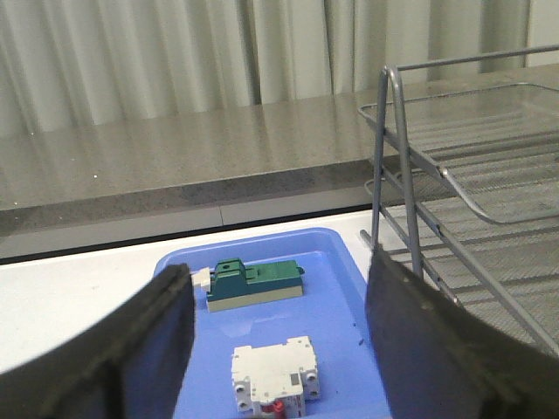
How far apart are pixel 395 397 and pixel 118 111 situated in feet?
4.037

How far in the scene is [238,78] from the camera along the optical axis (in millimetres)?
1168

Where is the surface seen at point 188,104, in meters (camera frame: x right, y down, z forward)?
(-0.256, -0.239, 1.193)

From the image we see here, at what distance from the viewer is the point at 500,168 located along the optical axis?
0.510 m

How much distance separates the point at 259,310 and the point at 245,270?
2.19 inches

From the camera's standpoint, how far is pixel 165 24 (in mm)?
1125

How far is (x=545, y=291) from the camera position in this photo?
1.595 feet

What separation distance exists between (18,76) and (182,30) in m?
0.450

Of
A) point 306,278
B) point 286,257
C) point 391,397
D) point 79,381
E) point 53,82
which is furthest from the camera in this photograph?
point 53,82

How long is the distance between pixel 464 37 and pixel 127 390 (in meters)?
1.291

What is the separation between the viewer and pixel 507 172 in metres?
0.504

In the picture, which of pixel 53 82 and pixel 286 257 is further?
pixel 53 82

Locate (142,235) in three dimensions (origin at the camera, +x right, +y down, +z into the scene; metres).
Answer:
(-0.234, 0.077, 0.731)

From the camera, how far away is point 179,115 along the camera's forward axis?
1205 millimetres

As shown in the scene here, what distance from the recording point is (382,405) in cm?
34.9

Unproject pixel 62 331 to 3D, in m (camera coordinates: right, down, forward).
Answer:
(-0.269, 0.174, 0.533)

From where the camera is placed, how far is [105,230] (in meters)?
0.717

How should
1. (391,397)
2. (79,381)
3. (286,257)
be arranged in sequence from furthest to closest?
(286,257)
(391,397)
(79,381)

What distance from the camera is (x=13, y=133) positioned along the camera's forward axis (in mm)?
1186

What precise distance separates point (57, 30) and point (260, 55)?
523 millimetres

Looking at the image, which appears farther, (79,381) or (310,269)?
(310,269)

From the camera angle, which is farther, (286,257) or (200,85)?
(200,85)

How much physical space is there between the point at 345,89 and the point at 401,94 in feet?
2.606
